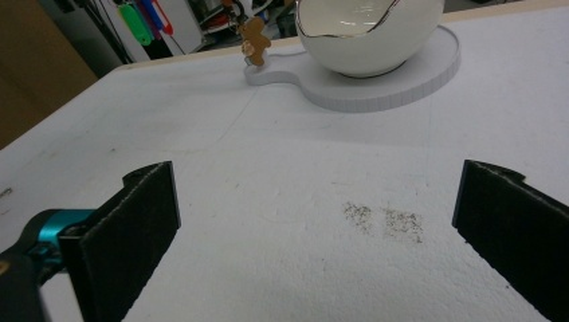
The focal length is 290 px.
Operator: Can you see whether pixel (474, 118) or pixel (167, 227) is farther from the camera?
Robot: Pixel (474, 118)
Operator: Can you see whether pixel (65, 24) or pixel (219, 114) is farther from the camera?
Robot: Pixel (65, 24)
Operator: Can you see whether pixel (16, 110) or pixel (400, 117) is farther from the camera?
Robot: Pixel (16, 110)
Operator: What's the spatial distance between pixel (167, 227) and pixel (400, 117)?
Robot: 225mm
